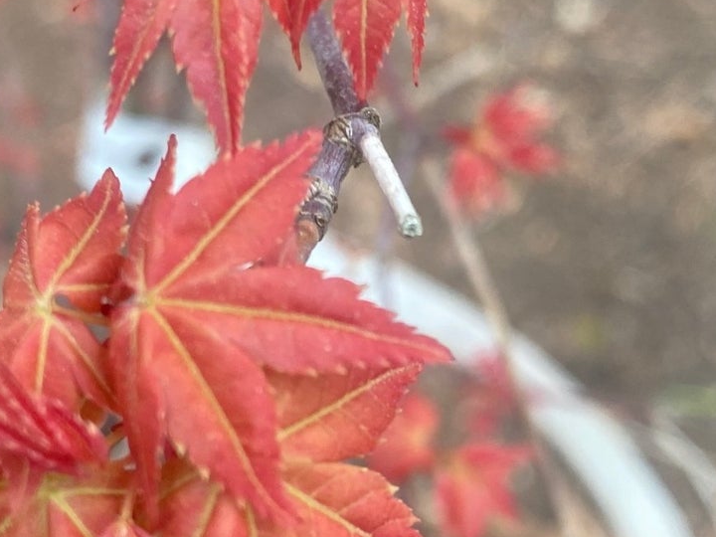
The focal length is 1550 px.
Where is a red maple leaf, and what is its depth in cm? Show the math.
Location: (232, 319)
Edge pixels: (218, 478), (252, 149)
Apparent size = sqrt((252 - 218)^2 + (478 - 149)^2) = 331 px
True size ≈ 4.7 cm
Distance = focal length * true size / apparent size = 1550 * 4.7 / 331 = 22.0 cm
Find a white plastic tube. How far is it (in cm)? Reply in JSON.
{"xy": [467, 343], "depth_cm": 44.6}
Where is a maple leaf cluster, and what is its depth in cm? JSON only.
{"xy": [155, 453], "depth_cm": 21.7}
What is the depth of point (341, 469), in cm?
23.7
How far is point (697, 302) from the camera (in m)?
0.587
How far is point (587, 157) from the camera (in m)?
0.614
